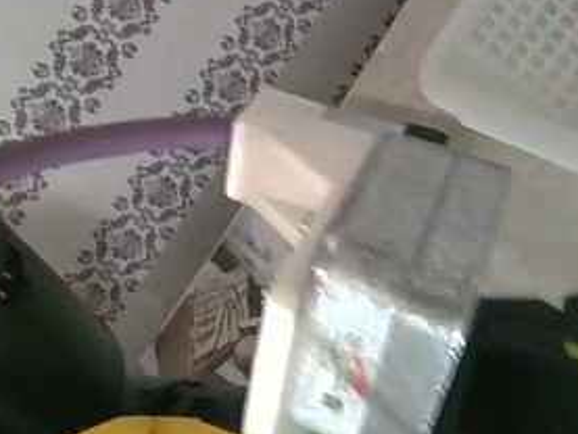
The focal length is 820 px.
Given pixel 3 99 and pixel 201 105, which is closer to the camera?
pixel 3 99

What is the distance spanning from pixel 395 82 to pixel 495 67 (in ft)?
0.63

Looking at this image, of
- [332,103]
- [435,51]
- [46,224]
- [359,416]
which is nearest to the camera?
[359,416]

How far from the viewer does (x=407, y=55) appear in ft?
2.37

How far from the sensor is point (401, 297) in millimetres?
128

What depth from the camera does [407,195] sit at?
0.14 meters

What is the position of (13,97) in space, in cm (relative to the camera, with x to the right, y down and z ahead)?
(-23.4, -10.2, 67.0)

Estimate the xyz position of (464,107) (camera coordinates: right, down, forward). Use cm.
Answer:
(9.6, -6.2, 47.7)

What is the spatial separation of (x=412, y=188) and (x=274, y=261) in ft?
1.64

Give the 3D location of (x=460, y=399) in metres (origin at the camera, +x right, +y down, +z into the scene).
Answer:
(0.034, 0.037, 0.179)

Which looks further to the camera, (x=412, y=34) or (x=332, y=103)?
(x=332, y=103)

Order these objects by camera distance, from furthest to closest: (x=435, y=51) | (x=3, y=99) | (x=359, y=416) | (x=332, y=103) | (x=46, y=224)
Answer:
(x=332, y=103) → (x=46, y=224) → (x=3, y=99) → (x=435, y=51) → (x=359, y=416)

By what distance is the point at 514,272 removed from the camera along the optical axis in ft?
1.76

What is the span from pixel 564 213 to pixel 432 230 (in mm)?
422

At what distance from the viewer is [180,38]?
0.73 metres

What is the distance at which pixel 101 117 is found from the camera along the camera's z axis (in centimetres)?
71.6

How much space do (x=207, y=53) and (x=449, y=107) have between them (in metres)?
0.32

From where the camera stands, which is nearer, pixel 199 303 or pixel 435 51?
pixel 435 51

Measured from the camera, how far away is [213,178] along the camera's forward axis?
2.581ft

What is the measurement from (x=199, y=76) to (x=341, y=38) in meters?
0.15

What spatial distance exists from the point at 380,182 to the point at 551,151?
299 millimetres

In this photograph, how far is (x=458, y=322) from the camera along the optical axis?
0.415ft

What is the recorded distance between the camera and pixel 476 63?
1.709 feet
